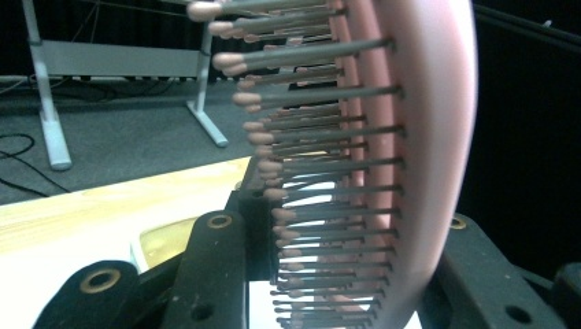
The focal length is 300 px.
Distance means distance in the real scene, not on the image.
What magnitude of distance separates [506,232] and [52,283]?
1223mm

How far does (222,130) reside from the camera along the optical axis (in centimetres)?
177.6

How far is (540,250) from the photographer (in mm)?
965

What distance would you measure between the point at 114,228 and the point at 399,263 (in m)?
0.38

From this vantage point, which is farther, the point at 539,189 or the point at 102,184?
the point at 102,184

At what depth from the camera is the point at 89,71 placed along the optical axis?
4.549ft

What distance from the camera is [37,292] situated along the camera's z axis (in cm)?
28.2

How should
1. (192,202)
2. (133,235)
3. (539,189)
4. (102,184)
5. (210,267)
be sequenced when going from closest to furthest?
(210,267), (133,235), (192,202), (539,189), (102,184)

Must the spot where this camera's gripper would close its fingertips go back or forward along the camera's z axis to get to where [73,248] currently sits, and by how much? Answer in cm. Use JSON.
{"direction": "forward", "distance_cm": 21.4}

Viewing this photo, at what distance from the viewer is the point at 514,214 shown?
0.99 meters

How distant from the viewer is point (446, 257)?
6.4 centimetres

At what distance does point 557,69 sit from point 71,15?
188.4 cm

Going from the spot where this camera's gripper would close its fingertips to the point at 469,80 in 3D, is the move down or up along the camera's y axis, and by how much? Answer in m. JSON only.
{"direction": "up", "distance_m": 0.020}

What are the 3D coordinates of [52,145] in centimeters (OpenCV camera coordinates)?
(-99.6, -7.7, 123.9)

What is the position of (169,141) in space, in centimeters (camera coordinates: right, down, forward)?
(-62.7, -11.7, 154.8)

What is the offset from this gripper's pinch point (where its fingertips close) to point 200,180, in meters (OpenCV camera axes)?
(-0.160, 0.020, 0.388)

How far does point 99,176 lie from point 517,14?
1.62 m

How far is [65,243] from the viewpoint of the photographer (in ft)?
1.08

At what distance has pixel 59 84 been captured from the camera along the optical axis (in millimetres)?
1607

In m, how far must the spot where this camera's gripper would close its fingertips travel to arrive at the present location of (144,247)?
0.21

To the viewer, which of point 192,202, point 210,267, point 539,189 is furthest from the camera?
point 539,189

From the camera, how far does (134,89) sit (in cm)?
187.5

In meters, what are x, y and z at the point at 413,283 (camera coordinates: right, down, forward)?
(0.028, 0.027, 0.068)

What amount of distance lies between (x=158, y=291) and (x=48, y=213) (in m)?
0.42

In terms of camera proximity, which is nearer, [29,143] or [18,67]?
[29,143]

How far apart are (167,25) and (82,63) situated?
47.8 cm

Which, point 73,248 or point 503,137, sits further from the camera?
point 503,137
